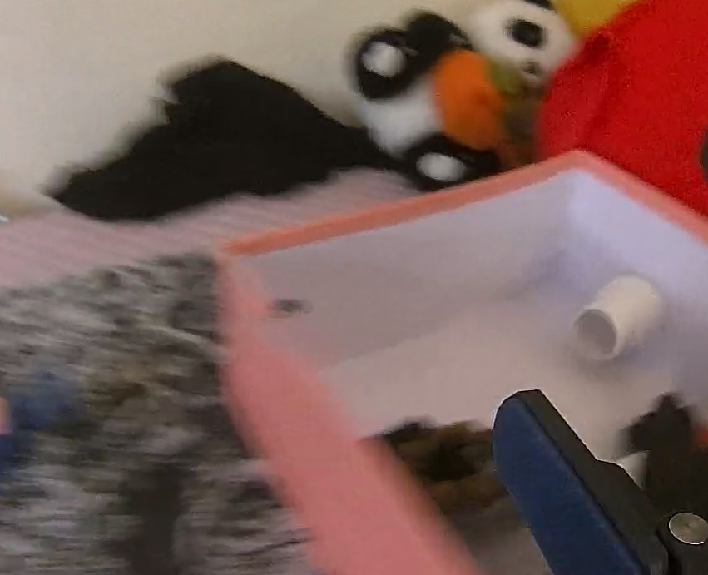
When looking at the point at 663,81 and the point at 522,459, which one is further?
the point at 663,81

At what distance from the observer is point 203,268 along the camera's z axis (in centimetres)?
50.9

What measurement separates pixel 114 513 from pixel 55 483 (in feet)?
0.155

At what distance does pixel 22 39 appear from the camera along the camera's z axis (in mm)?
546

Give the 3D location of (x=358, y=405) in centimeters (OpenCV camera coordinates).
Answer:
(0.5, 8.1, 39.2)

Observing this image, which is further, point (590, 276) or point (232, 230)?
point (232, 230)

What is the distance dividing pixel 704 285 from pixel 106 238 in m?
0.540

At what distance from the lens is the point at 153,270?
0.502 meters

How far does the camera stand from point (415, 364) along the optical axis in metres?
0.426

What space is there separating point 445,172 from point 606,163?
220 millimetres

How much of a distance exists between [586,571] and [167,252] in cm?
50.2

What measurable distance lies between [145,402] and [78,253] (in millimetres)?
220

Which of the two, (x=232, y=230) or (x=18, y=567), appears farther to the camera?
(x=232, y=230)

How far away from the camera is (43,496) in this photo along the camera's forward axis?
1.012 ft

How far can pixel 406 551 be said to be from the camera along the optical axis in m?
0.200

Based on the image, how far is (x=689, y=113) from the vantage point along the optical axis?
432mm

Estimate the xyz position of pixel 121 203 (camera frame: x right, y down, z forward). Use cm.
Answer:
(-24.8, -8.8, 58.2)

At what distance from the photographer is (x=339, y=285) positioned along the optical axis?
15.43 inches

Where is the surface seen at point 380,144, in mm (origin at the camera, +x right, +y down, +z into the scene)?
(35, -173, 696)

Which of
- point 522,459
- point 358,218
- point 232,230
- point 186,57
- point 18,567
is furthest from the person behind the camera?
point 186,57

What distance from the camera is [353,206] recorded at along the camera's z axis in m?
0.608

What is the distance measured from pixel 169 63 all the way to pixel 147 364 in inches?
15.83

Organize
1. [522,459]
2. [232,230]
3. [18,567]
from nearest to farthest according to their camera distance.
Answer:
1. [522,459]
2. [18,567]
3. [232,230]
